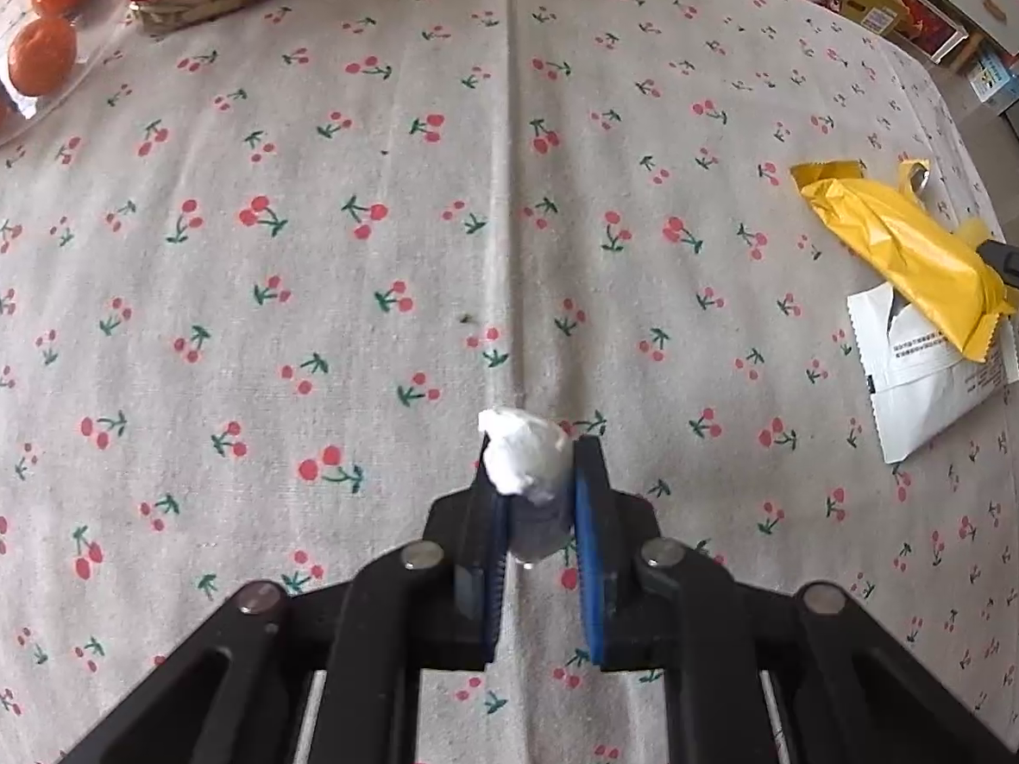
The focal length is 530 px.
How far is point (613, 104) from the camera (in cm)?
21.8
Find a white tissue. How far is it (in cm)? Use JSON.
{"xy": [525, 453], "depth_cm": 10.2}
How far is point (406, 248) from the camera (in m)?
0.168
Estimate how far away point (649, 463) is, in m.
0.169
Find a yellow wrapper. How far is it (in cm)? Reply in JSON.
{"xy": [928, 262], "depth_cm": 18.0}
